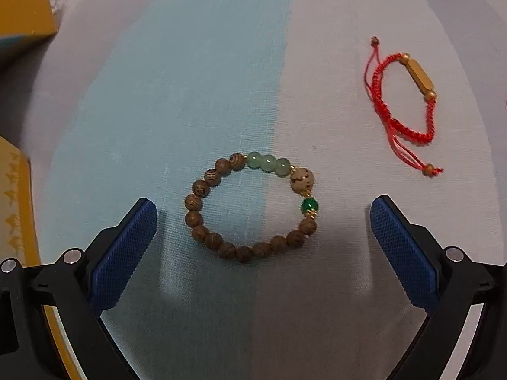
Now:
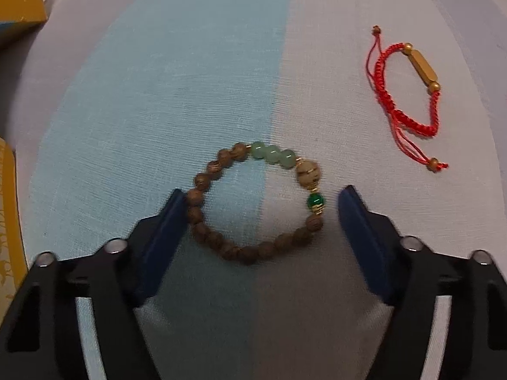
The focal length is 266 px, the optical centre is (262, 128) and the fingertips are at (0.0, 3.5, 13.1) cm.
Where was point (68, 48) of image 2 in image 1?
[79, 62]
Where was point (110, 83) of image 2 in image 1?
[118, 98]
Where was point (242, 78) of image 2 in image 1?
[242, 92]
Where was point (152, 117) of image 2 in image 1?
[157, 130]
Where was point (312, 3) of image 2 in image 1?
[311, 16]
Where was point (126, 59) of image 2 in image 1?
[133, 75]
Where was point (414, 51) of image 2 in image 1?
[411, 61]
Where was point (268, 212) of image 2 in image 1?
[263, 216]
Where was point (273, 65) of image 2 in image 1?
[272, 78]
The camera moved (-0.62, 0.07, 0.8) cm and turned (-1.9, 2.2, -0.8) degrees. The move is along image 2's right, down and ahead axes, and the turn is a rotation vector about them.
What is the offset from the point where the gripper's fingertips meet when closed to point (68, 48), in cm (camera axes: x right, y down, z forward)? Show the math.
In image 1: (79, 62)
Lens distortion: too large to triangulate
Estimated depth ~ 18.0 cm
Right of the camera ~ -17.0 cm
Down from the camera ~ -7.1 cm
Offset = (right, down, depth) - fingertips = (-17.0, -7.1, 18.0) - (0.0, 3.5, 13.1) = (-17.0, -10.6, 4.9) cm
Would closing now pinch that exact spot? no
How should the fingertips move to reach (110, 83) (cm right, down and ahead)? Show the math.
In image 1: (118, 98)
Lens distortion: too large to triangulate
Estimated depth ~ 15.4 cm
Right of the camera ~ -10.1 cm
Down from the camera ~ -3.0 cm
Offset = (right, down, depth) - fingertips = (-10.1, -3.0, 15.4) - (0.0, 3.5, 13.1) = (-10.1, -6.5, 2.3) cm
Would closing now pinch that exact spot? no
